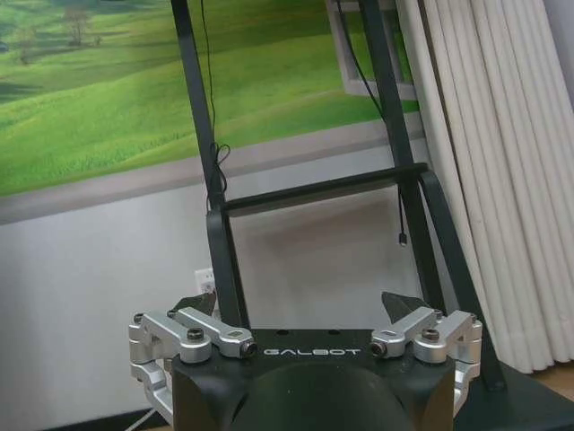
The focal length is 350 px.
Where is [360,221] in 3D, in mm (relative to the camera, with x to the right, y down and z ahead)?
(232, 12, 1039)

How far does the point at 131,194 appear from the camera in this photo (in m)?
1.046

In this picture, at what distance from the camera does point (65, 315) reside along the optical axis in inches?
40.67

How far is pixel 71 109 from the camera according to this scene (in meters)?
1.057

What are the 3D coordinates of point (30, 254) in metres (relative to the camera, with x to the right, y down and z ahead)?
(-0.751, 0.111, 1.040)

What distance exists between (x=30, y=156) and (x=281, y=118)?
0.766 meters

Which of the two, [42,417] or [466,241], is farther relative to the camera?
[42,417]

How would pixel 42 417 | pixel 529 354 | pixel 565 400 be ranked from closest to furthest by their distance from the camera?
pixel 565 400 < pixel 529 354 < pixel 42 417

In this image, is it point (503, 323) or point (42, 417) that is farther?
point (42, 417)

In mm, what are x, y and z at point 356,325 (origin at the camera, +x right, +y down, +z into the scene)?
(220, 318, 1029)

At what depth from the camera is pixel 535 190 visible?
902 mm

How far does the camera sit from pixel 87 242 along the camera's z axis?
104.1 centimetres

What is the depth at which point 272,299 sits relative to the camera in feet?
3.389

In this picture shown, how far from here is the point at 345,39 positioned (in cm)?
106.1

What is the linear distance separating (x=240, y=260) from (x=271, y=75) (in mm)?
563

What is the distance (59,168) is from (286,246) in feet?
2.368

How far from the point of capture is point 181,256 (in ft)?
3.408

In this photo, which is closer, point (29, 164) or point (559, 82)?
point (559, 82)

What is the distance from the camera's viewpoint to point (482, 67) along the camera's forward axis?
3.038 ft

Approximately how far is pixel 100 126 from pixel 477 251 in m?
1.126

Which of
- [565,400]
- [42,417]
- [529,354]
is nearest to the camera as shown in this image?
[565,400]

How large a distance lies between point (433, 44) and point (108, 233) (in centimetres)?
106.3

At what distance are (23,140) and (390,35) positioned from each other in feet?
3.793
